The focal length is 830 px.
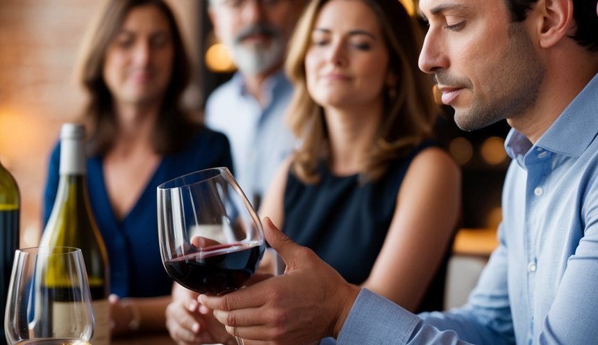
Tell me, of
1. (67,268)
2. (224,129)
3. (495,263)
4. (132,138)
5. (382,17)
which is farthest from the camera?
(224,129)

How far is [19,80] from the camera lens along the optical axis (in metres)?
4.91

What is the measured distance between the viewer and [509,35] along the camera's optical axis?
134 cm

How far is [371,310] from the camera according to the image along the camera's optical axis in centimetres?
117

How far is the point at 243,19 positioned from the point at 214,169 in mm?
2552

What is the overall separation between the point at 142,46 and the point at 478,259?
46.1 inches

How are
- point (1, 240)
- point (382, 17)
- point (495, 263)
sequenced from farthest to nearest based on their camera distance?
point (382, 17), point (495, 263), point (1, 240)

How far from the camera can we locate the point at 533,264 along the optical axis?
136 centimetres

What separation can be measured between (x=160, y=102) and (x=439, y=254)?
1049 millimetres

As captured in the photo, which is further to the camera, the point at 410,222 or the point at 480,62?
the point at 410,222

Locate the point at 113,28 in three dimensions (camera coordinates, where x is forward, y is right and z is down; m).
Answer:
(2.53, -0.57, -0.44)

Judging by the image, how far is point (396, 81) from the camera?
7.01 feet

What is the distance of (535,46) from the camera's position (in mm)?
1349

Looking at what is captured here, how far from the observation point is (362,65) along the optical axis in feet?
6.78

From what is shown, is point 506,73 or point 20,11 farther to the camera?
point 20,11

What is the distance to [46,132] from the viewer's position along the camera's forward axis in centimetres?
496

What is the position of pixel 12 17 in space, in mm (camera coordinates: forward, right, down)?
(4895, -1697, -914)

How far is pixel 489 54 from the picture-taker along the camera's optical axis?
1.35m

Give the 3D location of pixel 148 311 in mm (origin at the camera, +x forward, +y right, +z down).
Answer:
(1725, -312, 286)

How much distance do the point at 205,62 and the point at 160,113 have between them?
2450 mm

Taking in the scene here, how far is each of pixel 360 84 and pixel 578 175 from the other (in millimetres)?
868

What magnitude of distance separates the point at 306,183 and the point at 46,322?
117 cm
